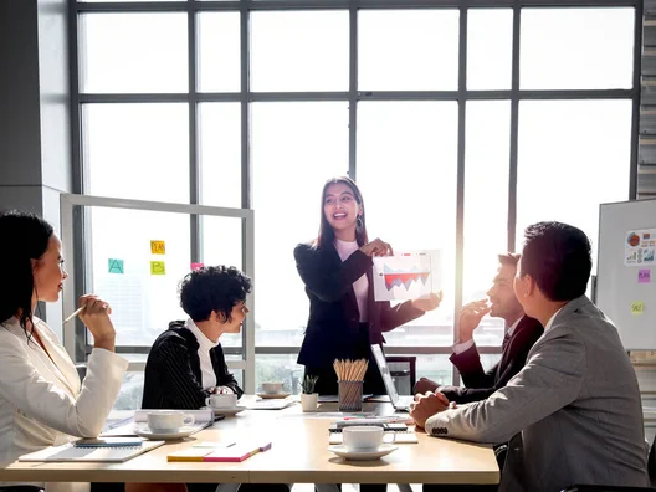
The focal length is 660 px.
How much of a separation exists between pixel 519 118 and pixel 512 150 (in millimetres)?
257

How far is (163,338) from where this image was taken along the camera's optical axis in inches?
88.2

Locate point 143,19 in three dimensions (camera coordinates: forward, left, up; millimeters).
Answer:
(4829, 1360, 1671)

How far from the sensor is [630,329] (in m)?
4.12

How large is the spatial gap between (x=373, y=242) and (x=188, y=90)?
8.02 feet

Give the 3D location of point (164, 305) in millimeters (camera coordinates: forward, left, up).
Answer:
(4410, 1099, -397)

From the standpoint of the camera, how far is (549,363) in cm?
164

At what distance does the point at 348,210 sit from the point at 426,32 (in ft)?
7.50

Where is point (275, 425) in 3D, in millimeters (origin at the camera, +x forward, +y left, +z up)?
(1985, 160, -542)

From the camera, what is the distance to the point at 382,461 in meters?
1.47

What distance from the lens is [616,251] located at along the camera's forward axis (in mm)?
4217

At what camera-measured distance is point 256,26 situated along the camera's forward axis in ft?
15.8

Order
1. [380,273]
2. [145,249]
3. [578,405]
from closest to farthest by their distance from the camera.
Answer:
[578,405] < [380,273] < [145,249]

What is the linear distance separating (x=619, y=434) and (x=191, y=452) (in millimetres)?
1050

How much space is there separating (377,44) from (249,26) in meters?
0.94

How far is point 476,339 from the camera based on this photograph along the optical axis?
4700 mm

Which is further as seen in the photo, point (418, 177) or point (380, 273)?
point (418, 177)

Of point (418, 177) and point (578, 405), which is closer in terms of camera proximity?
point (578, 405)

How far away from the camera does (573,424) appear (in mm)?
1666

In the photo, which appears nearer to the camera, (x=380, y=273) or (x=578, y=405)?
(x=578, y=405)

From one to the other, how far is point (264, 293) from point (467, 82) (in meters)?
2.11

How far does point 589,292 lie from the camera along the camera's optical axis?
181 inches

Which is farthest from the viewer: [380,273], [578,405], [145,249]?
[145,249]
